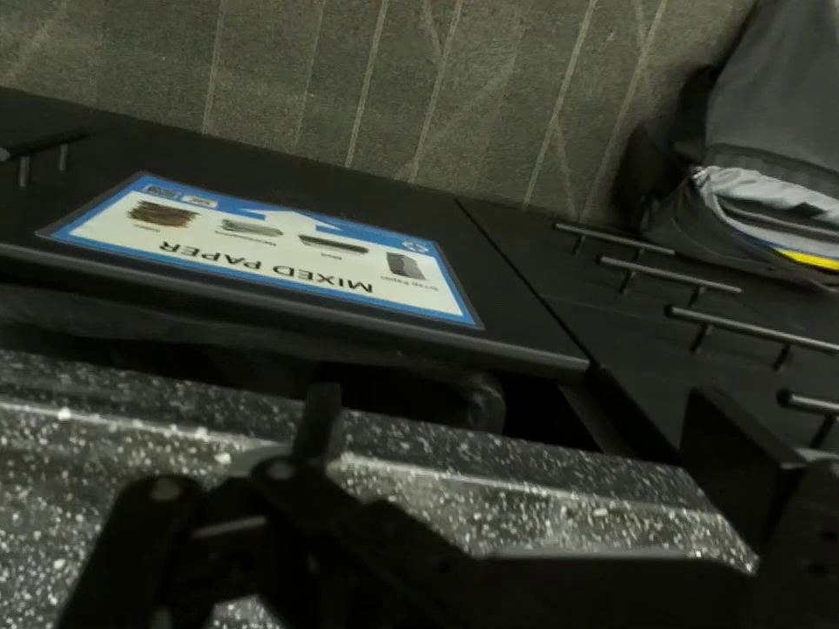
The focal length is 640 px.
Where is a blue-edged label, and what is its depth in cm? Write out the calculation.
Location: (162, 221)
Opposite edges: (91, 205), (457, 285)
Size in the image = sqrt((457 - 91)**2 + (285 - 205)**2) = 375 px
Actual size ~ 28.4 cm
Depth = focal length * actual size / size in the image = 640 * 28.4 / 375 = 48.5 cm
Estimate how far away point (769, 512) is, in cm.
12.6
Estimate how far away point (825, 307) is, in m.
0.85
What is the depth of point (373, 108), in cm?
101.5
